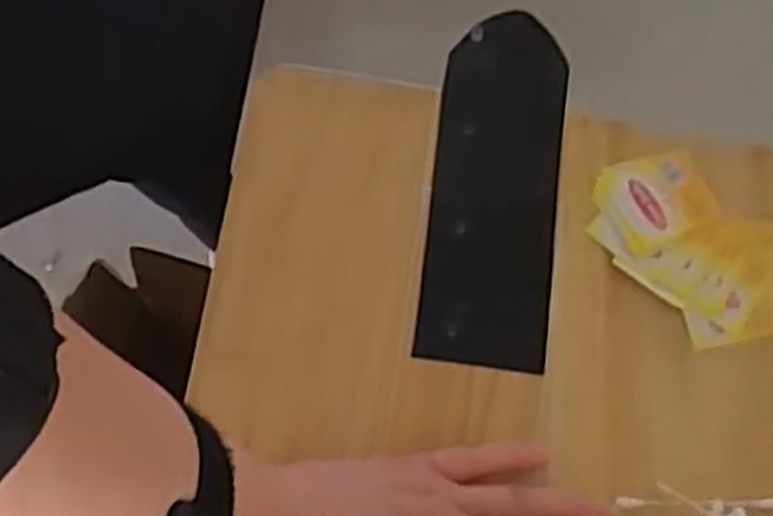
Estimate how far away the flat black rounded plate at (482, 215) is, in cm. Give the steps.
Opposite edges: (518, 12), (477, 369)
True size: about 17.6 cm
Size in the image = sqrt((518 - 477)^2 + (369 - 12)^2) = 359 px
Focal length: about 950 px
Distance from the camera = focal length * true size / size in the image = 950 * 17.6 / 359 = 46.6 cm
